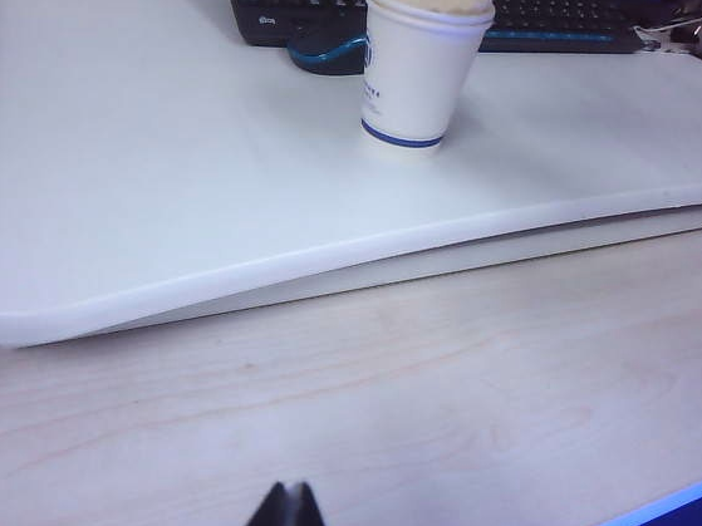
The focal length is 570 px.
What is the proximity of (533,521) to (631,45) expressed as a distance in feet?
1.835

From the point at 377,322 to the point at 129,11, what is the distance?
0.371 meters

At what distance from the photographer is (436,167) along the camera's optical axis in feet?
1.181

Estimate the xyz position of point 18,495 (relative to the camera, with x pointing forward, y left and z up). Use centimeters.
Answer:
(21.7, 12.7, -8.9)

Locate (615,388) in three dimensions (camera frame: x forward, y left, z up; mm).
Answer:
(309, -143, -68)

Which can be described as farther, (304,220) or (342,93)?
(342,93)

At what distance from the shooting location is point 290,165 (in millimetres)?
334

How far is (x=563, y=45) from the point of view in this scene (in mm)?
590

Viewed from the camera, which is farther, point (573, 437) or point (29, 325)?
point (573, 437)

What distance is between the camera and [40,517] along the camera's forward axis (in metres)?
0.212

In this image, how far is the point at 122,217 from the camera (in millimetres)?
271

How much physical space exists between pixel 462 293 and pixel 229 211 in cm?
15.4

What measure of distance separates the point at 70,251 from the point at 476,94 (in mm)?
343

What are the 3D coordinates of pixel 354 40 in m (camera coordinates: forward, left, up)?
(0.450, -0.003, 0.174)

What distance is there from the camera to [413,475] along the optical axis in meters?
0.250

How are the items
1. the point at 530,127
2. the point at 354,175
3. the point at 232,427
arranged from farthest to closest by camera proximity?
1. the point at 530,127
2. the point at 354,175
3. the point at 232,427

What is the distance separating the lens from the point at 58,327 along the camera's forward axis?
0.728 feet

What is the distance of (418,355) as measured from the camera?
30.7 centimetres

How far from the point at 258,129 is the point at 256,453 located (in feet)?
0.672

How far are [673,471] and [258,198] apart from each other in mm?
245

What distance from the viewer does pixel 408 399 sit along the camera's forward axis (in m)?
0.282

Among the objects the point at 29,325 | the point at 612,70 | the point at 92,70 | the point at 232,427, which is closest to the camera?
the point at 29,325

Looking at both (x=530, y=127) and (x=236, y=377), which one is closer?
(x=236, y=377)
